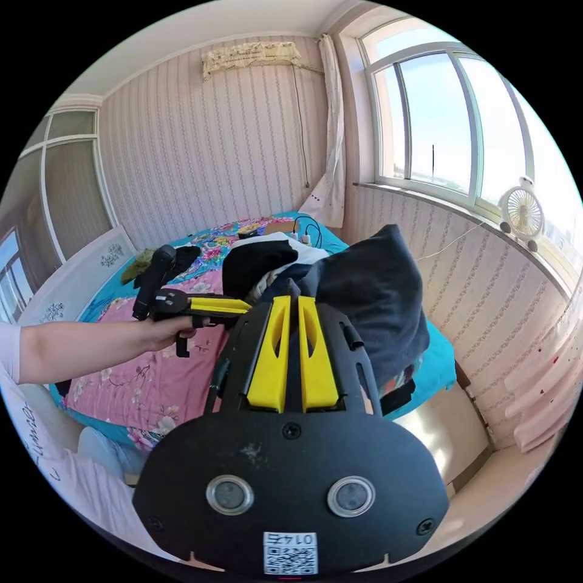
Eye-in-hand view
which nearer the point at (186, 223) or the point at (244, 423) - the point at (244, 423)
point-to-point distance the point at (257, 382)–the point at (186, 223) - 2.11 m
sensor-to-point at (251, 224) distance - 1.53 m
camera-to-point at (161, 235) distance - 1.56 m
